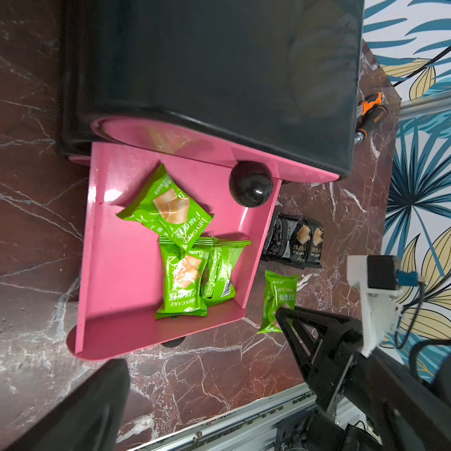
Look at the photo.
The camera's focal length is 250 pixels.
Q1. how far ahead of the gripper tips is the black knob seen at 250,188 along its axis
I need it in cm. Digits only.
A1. 9.6

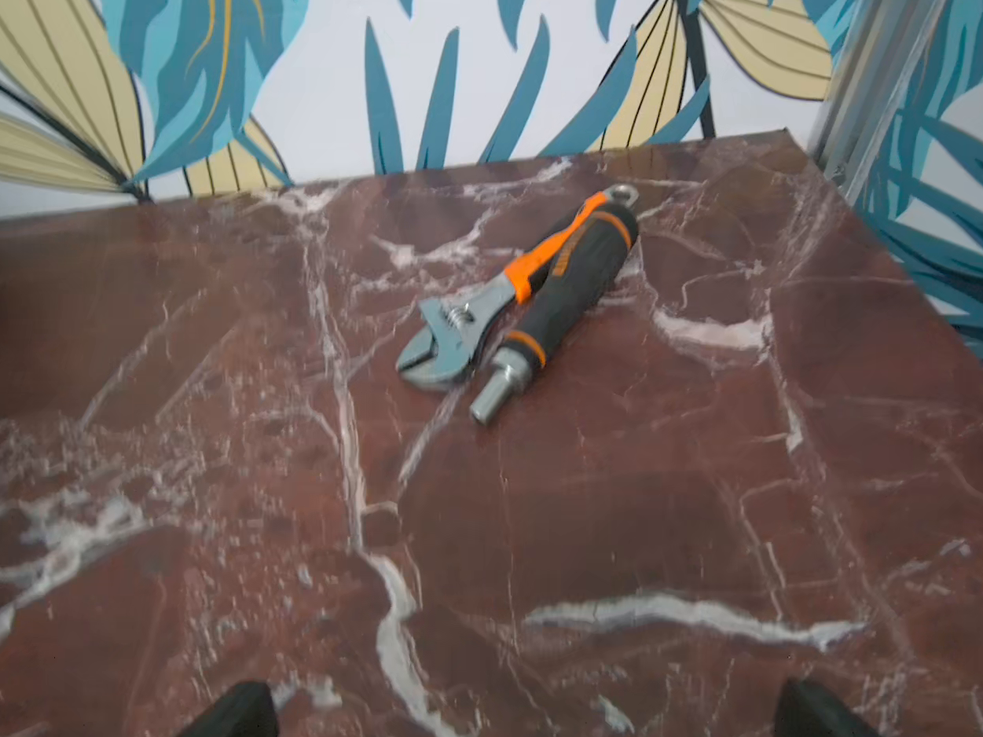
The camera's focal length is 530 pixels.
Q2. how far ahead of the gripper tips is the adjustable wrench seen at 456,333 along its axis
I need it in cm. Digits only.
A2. 21.0

